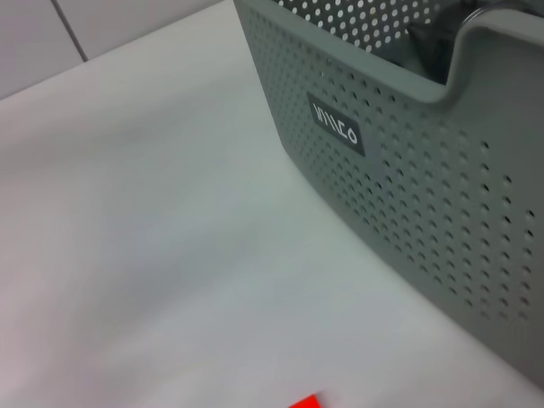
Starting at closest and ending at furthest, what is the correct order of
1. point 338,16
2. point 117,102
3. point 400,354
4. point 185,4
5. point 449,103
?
point 449,103 < point 400,354 < point 338,16 < point 117,102 < point 185,4

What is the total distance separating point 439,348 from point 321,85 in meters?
0.16

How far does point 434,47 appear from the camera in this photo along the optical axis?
0.45m

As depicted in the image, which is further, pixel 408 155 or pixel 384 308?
pixel 384 308

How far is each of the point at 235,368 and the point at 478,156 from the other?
0.644 ft

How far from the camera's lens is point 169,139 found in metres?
0.54

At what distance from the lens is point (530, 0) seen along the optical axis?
452 mm

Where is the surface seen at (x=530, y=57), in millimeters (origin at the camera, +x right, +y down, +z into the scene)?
(72, -41, 151)

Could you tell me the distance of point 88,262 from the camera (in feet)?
1.43

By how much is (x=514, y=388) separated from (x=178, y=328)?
0.664 ft

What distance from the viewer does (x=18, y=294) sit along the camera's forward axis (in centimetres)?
43.1

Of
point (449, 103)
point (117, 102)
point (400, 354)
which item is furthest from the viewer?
point (117, 102)

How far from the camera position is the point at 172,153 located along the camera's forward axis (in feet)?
1.70

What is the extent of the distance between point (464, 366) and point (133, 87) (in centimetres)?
50.2

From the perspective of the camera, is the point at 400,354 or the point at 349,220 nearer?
the point at 400,354

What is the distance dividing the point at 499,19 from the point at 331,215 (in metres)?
0.25

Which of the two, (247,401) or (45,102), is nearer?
(247,401)

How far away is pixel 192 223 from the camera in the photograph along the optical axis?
17.08 inches

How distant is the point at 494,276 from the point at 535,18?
12.1 centimetres

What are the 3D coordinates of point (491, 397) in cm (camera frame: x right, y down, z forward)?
(10.8, 9.6, 27.0)

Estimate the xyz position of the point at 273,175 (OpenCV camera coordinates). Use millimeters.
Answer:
(1, -24, 451)

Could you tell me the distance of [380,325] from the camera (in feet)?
1.04

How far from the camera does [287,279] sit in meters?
0.36
